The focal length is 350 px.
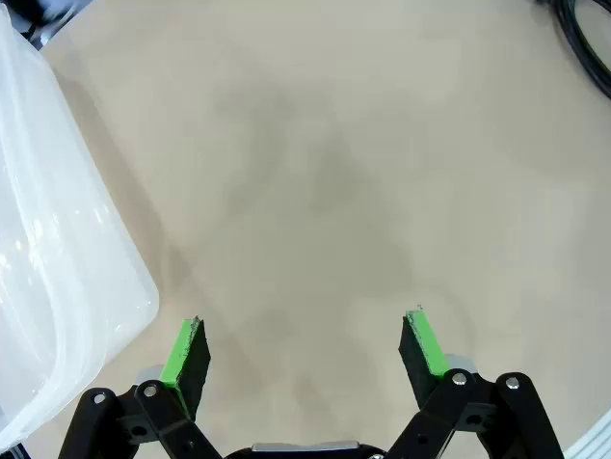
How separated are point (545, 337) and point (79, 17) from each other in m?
0.506

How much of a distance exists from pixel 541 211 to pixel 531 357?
0.340ft

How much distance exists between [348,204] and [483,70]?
0.479 feet

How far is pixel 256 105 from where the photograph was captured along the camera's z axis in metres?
0.230

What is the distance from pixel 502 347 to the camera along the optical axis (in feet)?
0.667

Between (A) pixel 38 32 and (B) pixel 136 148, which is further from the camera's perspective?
(A) pixel 38 32

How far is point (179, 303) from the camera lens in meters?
0.226

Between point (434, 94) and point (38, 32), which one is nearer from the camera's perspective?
point (434, 94)

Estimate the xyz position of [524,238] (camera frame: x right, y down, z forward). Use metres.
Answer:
(0.150, 0.006, 0.207)

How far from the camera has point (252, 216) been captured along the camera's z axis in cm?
22.5

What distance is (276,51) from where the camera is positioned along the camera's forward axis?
232mm

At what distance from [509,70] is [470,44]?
0.036m

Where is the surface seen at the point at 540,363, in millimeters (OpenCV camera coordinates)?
(170, 96, 199)

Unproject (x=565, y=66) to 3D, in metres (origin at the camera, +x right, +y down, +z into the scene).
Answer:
(0.217, -0.138, 0.210)

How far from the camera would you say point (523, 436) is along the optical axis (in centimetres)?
6.5

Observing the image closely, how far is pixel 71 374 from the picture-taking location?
0.377 feet

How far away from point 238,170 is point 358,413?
0.182 m

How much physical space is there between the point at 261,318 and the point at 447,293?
0.122 metres

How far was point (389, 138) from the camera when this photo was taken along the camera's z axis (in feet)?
0.722

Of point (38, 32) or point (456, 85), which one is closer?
point (456, 85)

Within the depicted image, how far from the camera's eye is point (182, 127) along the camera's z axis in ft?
0.769
